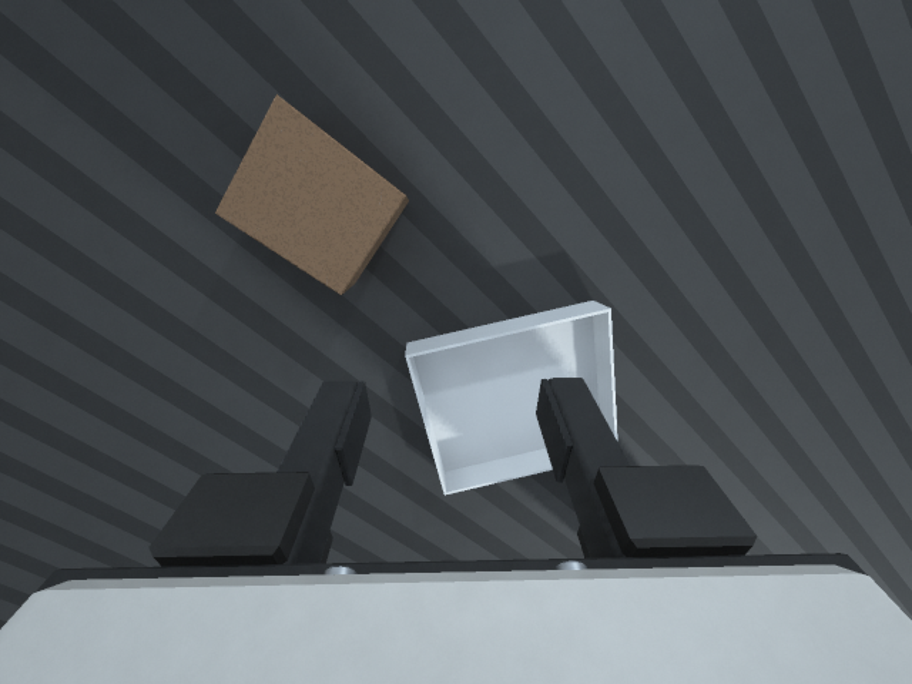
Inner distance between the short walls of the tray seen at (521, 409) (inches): 5
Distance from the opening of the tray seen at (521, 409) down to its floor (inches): 1
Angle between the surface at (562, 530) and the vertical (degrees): 90
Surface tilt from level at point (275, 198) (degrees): 0
